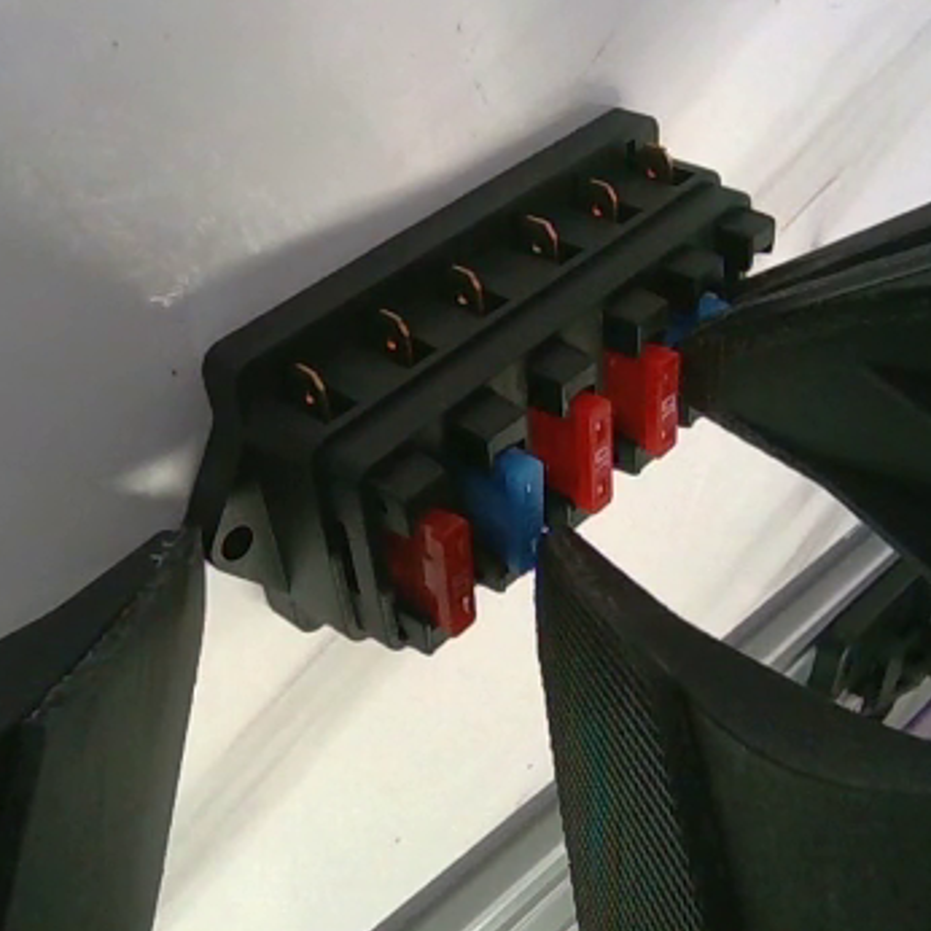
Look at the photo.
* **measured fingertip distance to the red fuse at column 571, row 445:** 38 millimetres
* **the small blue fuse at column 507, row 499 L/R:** Right
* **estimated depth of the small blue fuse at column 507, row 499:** 140 millimetres
